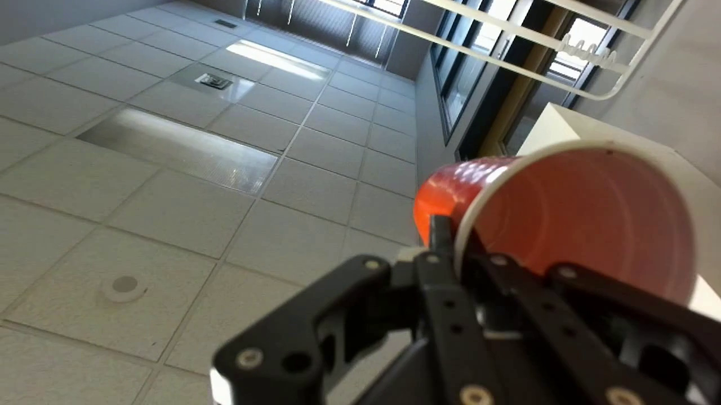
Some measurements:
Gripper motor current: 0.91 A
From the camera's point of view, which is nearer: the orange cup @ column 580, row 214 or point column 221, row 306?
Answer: orange cup @ column 580, row 214
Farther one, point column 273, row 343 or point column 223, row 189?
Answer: point column 223, row 189
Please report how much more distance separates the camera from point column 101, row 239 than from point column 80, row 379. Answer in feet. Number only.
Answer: 1.5
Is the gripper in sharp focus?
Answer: No, the gripper looks somewhat blurry.
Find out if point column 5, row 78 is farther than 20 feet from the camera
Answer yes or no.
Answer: No.
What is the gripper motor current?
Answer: The gripper motor current is 0.91 A.
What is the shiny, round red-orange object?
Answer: A cup
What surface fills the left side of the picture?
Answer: It is a tiled ceiling with light panels.
